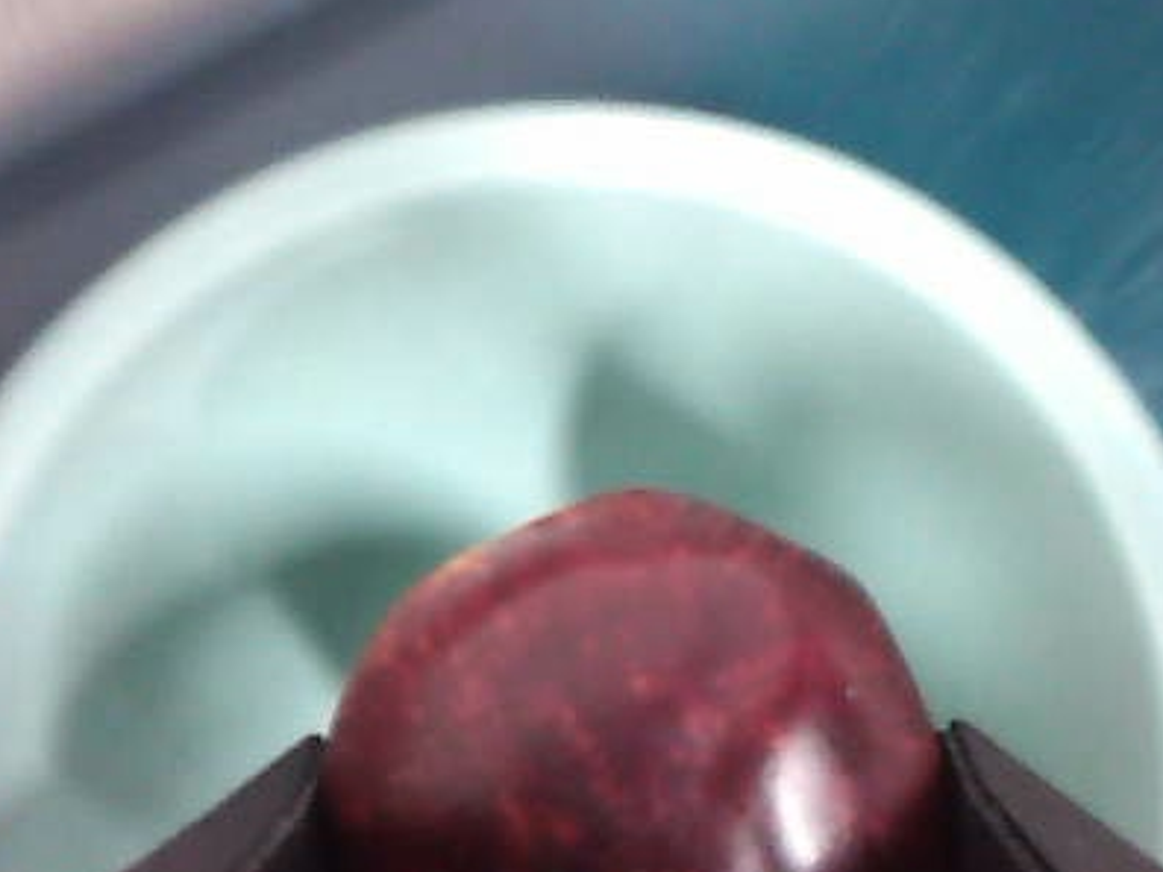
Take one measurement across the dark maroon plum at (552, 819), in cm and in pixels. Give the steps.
True size ~ 5.0 cm
Edge pixels: (330, 819), (944, 819)
Size in pixels = 944 - 330 = 614 px
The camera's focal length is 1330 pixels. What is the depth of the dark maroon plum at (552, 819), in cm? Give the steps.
Depth = focal length * true size / size in pixels = 1330 * 5.0 / 614 = 10.8 cm
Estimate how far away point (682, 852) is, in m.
0.102
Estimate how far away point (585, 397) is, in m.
0.167
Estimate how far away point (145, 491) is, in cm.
14.1
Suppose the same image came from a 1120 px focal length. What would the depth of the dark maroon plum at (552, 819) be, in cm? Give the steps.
Depth = focal length * true size / size in pixels = 1120 * 5.0 / 614 = 9.1 cm
